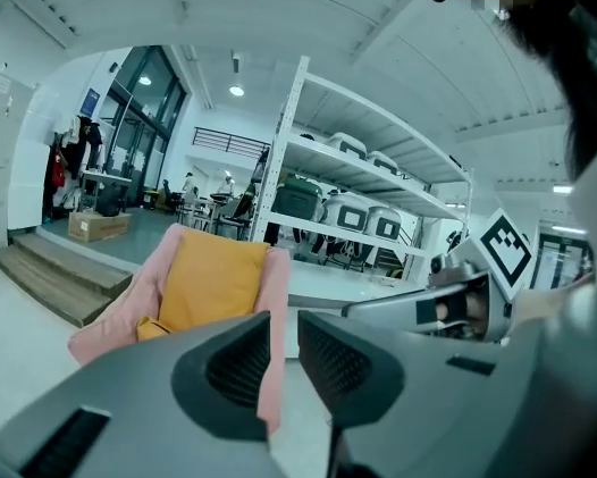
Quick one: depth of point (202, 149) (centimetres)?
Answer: 520.6 centimetres
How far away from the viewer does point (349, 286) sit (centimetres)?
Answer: 126.4 centimetres
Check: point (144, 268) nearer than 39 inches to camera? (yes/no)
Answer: yes
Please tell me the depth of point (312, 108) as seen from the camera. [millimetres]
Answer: 1041 millimetres
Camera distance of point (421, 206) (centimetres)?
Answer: 136.0 centimetres
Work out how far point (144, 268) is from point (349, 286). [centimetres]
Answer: 125.7 centimetres
